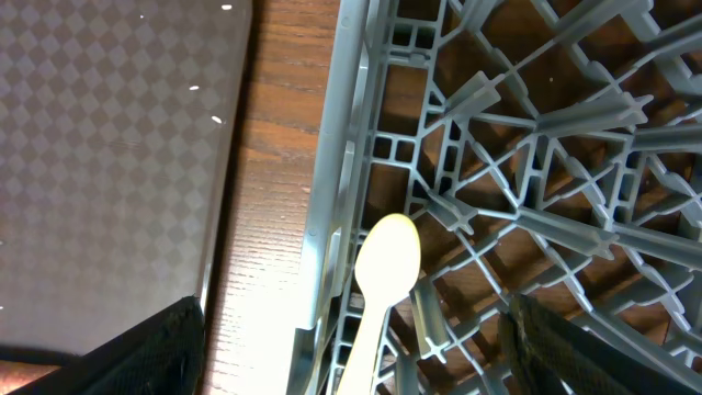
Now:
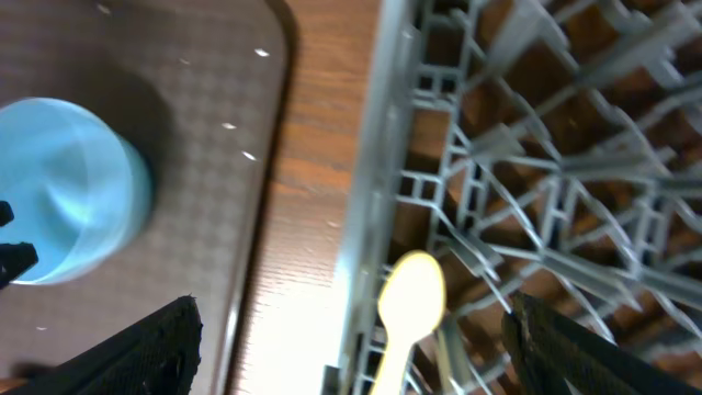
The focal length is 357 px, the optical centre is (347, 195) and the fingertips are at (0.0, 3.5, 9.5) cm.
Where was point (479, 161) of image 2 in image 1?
[456, 120]
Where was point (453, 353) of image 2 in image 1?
[430, 316]
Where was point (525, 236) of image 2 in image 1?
[502, 196]
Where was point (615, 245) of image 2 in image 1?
[590, 203]
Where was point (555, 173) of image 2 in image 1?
[532, 132]
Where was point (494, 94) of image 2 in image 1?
[471, 50]
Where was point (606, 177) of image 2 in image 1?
[583, 134]
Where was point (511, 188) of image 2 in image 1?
[489, 148]
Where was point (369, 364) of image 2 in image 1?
[345, 330]
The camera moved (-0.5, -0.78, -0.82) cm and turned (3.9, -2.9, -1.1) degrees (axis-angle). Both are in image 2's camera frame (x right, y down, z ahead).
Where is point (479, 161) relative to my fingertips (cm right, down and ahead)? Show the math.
Same point in image 1: (456, 120)
Lens distortion: small
Corrected for the turn = (456, 120) rotated by (-3.9, 2.9, 1.1) degrees = (476, 146)
Shift in y = 146 − 161 = -15 px
Pixels from centre = 146 − 195 = -49 px
Depth = (focal length × move down − pixels from centre × move ahead) ÷ shift = (357 × (-0.78) − (-49) × (-0.82)) ÷ (-15) = (-278.46 − 40.18) ÷ (-15) = -318.64 ÷ (-15) = 21.2 cm
Right of the camera = (x − centre x) × depth ÷ focal length = (479 − 347) × 21.2 ÷ 357 = 7.8 cm
Down from the camera = (y − centre y) × depth ÷ focal length = (161 − 195) × 21.2 ÷ 357 = -2.0 cm
From the fingertips = (right, down, depth) − fingertips = (7.8, -2.0, 21.2) − (0.0, 3.5, 9.5) = (7.8, -5.5, 11.7) cm
Between the fingers? no
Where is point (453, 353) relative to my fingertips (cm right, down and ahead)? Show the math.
Same point in image 1: (430, 316)
Lens distortion: small
Corrected for the turn = (430, 316) rotated by (-3.9, 2.9, 1.1) degrees = (449, 347)
Shift in y = 347 − 353 = -6 px, too small to triangulate
Depth by eye ≈ 16.8 cm
Right of the camera = (x − centre x) × depth ÷ focal length = (453 − 347) × 16.8 ÷ 357 = 5.0 cm
Down from the camera = (y − centre y) × depth ÷ focal length = (353 − 195) × 16.8 ÷ 357 = 7.4 cm
From the fingertips = (right, down, depth) − fingertips = (5.0, 7.4, 16.8) − (0.0, 3.5, 9.5) = (5.0, 3.9, 7.3) cm
Between the fingers? no
